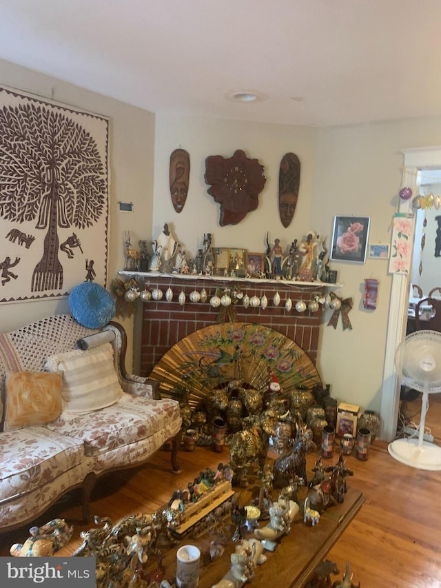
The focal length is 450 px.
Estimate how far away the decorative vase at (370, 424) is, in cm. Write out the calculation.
Edges: (371, 410), (371, 442)
True span ≈ 23.3 cm
Span in the image = 442 - 410 = 32 px
Depth = focal length * true span / span in the image = 450 * 23.3 / 32 = 327.7 cm
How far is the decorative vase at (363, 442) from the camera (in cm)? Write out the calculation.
Edges: (364, 427), (361, 461)
True span ≈ 22.7 cm
Span in the image = sqrt((364 - 361)^2 + (461 - 427)^2) = 34 px
Depth = focal length * true span / span in the image = 450 * 22.7 / 34 = 300.4 cm
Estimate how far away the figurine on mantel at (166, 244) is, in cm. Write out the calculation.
Edges: (168, 223), (152, 270)
True span ≈ 36.7 cm
Span in the image = sqrt((168 - 152)^2 + (270 - 223)^2) = 50 px
Depth = focal length * true span / span in the image = 450 * 36.7 / 50 = 330.3 cm
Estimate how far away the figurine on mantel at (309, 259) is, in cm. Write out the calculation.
Edges: (312, 231), (301, 280)
True span ≈ 37.9 cm
Span in the image = sqrt((312 - 301)^2 + (280 - 231)^2) = 50 px
Depth = focal length * true span / span in the image = 450 * 37.9 / 50 = 341.1 cm
